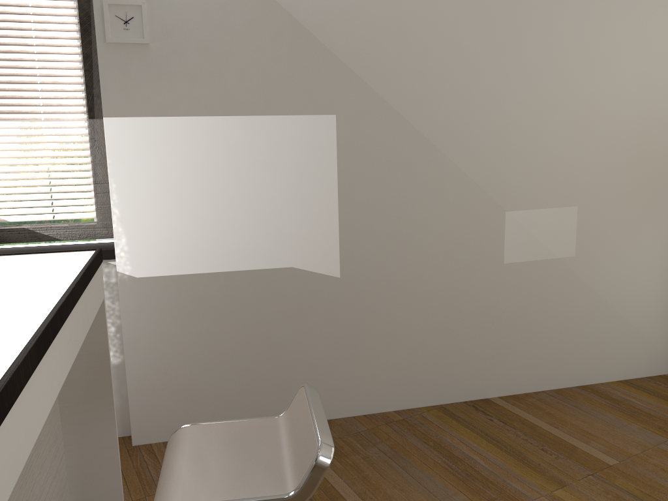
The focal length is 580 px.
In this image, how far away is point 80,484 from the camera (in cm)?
239

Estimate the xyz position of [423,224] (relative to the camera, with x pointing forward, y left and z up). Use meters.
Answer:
(3.13, -0.49, 0.14)

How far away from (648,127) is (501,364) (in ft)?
5.33

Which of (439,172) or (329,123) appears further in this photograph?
(439,172)

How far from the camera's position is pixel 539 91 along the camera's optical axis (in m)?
3.15

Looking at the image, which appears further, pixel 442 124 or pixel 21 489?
pixel 442 124

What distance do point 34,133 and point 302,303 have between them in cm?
157

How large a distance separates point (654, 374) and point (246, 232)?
9.14ft

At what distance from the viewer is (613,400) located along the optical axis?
3409 mm

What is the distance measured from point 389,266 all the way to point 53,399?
2.02m

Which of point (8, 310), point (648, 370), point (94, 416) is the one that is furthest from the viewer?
point (648, 370)

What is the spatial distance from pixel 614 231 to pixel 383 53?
5.78 ft

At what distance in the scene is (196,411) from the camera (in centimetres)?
302

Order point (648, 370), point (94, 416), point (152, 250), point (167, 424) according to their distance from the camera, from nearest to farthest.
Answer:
point (94, 416)
point (152, 250)
point (167, 424)
point (648, 370)

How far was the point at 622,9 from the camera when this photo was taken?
318cm

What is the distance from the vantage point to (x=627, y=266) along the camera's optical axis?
352cm

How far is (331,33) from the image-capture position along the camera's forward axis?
2.81 meters

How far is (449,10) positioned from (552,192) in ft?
3.80

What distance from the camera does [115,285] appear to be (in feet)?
9.51

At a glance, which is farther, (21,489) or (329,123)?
(329,123)

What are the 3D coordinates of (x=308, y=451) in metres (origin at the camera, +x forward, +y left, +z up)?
(1.40, 0.06, -0.49)

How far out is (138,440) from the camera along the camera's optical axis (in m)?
2.97

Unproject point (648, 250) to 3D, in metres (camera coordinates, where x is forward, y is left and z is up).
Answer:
(3.53, -1.92, 0.00)
